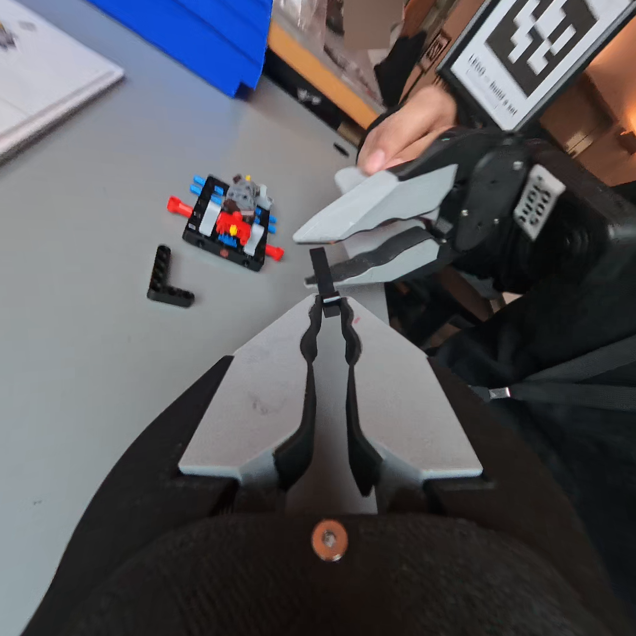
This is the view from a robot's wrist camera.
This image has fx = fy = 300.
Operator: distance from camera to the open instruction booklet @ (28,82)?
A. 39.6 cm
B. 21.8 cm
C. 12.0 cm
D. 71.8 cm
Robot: B. 21.8 cm
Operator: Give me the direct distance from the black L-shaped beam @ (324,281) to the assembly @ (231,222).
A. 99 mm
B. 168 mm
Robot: A. 99 mm
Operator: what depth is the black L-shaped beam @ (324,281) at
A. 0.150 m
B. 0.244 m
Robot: A. 0.150 m
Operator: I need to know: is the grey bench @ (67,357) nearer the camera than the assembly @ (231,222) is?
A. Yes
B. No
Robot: A. Yes
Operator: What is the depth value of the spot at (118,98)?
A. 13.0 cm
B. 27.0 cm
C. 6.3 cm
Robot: B. 27.0 cm
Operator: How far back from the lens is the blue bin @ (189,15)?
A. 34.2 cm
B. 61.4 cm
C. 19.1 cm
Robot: A. 34.2 cm
